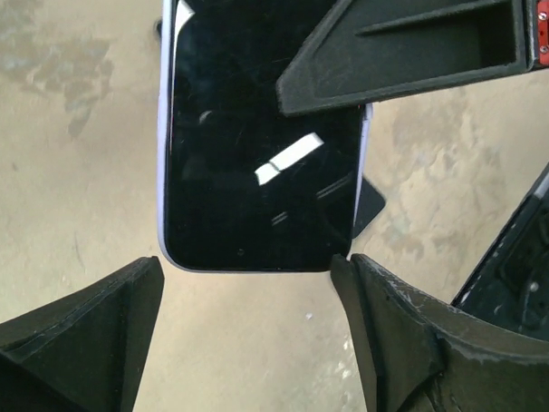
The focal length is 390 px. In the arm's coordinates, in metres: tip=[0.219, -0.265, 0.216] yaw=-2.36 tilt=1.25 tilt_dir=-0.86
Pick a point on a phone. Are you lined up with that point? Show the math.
Phone: at (258, 180)
Spot straight below the gripper: (253, 263)
Offset right in the picture ≈ -0.002 m
Offset up in the picture ≈ 0.026 m
Picture right, in the arm's axes = (cos(yaw), sin(yaw)) = (cos(-2.36), sin(-2.36)) = (-0.710, -0.704)
Picture up, in the arm's axes = (-sin(yaw), cos(yaw)) = (0.704, -0.710)
Move = offset right · picture right + offset up · picture up = -0.002 · (-0.710, -0.704) + 0.026 · (0.704, -0.710) = (0.020, -0.017) m
New position = tip + move = (0.219, -0.265) + (0.020, -0.017) = (0.239, -0.282) m
Length of the move = √(0.020² + (-0.017)²) = 0.026 m
Lined up (within 0.02 m)? 0.026 ≥ 0.02, so no
